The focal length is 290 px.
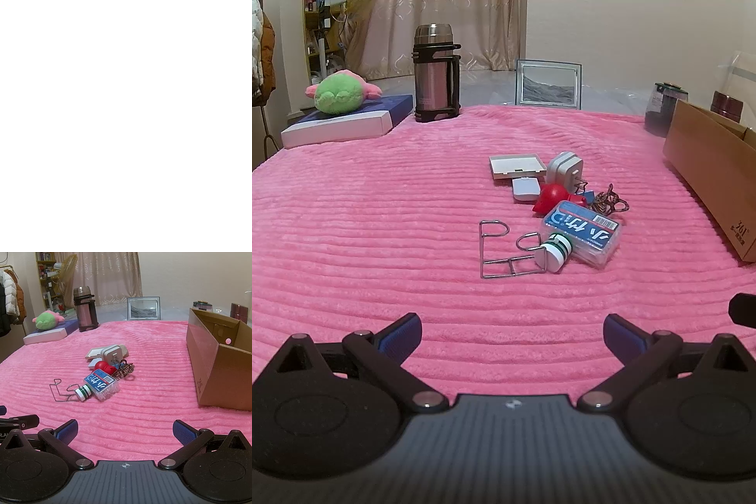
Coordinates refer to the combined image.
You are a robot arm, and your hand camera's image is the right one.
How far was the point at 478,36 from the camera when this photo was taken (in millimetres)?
1695

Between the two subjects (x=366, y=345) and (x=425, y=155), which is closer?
(x=366, y=345)

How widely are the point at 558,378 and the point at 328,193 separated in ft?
1.52

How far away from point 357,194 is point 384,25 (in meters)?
2.10

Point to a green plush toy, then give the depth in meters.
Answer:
(341, 92), 0.614 meters

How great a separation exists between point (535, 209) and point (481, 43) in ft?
6.59

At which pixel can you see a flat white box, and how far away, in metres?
[517,166], 0.471 metres

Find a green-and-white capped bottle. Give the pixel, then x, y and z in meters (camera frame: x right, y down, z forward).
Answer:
[558, 250], at (0.055, -0.001, 0.293)

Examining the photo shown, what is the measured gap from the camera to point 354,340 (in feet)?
0.29

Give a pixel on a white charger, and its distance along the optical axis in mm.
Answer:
[564,167], 381 mm

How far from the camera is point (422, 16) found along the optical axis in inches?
60.82

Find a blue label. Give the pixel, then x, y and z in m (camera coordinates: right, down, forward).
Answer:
(583, 233), at (0.086, -0.020, 0.305)

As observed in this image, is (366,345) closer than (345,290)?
Yes

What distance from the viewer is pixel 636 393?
6.3 cm

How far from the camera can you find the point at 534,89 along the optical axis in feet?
2.73

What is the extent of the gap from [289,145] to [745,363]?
0.97 m

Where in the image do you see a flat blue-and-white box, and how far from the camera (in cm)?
(347, 122), 62.1 cm

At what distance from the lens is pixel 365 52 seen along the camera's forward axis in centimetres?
169.1

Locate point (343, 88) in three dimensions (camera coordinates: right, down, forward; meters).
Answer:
(-0.448, -0.447, 0.614)

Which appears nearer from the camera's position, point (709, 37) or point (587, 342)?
point (587, 342)

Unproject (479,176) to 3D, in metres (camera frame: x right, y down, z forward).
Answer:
(-0.041, -0.127, 0.469)

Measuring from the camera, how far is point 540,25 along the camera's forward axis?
3.593 ft

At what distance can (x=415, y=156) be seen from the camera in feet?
1.78
